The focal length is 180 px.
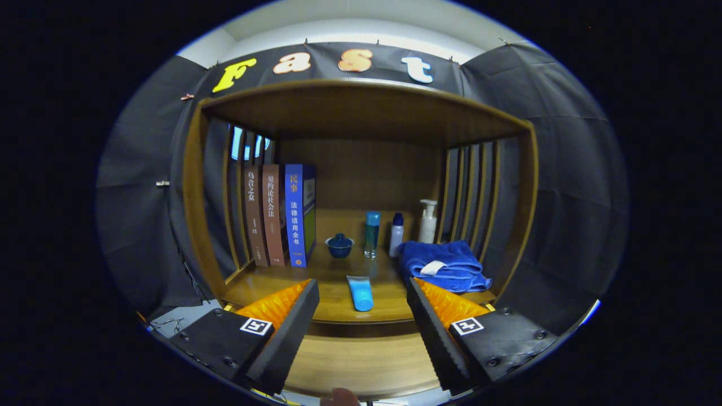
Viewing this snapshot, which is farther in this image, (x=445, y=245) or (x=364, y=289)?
(x=445, y=245)

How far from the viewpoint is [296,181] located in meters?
0.359

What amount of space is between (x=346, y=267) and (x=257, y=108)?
0.426 meters

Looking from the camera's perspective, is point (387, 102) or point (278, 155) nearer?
point (387, 102)

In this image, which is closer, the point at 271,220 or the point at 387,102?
the point at 387,102

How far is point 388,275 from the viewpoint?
39.6 centimetres

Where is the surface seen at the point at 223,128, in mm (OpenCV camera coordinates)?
(-805, -529, 703)

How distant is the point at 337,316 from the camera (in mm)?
247

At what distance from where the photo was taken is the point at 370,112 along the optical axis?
0.275 m

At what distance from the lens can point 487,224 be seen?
0.338 meters

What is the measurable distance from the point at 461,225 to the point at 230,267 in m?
1.300

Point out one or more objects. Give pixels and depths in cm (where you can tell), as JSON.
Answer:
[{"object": "drawer", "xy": [361, 361]}, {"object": "wooden countertop", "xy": [332, 304], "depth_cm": 27.8}, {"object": "dark blue lidded cup", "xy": [339, 246], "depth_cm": 45.3}, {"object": "folded blue towel", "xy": [445, 264], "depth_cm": 31.6}, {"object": "light blue tube", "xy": [359, 293], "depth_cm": 28.4}, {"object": "pump bottle", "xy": [427, 221], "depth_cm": 48.0}]

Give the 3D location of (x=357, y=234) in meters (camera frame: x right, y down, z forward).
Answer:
(-0.026, 0.086, 0.565)

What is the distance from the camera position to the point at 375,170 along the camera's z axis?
533mm

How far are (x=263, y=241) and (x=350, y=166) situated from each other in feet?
1.096

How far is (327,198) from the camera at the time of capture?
0.536 m

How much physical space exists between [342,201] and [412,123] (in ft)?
1.055

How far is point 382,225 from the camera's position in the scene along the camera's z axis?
565mm
